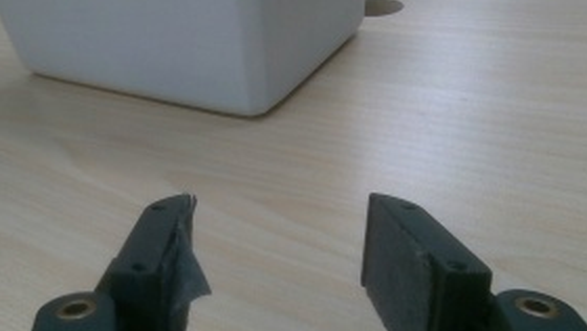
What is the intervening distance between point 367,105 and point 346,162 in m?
0.06

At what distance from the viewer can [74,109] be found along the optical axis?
0.29 m

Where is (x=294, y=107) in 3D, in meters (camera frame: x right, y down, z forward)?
(0.000, -0.033, 0.270)

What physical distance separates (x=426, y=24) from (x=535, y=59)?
0.09 meters

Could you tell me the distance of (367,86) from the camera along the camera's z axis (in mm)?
287

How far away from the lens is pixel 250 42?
0.749ft

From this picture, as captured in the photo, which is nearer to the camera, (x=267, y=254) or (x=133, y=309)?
(x=133, y=309)

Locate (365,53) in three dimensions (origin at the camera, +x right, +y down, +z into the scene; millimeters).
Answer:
(48, -76, 326)

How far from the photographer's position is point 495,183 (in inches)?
8.12

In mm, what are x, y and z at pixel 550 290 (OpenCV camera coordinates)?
(85, 42, 160)

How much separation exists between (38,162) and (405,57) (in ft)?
0.78

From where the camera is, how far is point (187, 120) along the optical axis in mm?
268

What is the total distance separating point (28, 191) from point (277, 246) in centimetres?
13.7

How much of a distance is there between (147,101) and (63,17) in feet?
0.23

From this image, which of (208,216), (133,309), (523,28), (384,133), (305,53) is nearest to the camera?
(133,309)

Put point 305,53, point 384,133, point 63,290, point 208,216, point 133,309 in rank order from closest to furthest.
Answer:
1. point 133,309
2. point 63,290
3. point 208,216
4. point 384,133
5. point 305,53

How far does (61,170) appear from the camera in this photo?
0.764ft

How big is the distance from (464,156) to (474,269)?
6.35 inches

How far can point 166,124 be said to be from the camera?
0.870 ft

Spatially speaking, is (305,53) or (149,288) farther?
(305,53)

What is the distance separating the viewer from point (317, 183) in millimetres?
213

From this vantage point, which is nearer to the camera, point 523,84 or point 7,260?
point 7,260

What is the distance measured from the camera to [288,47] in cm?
25.3
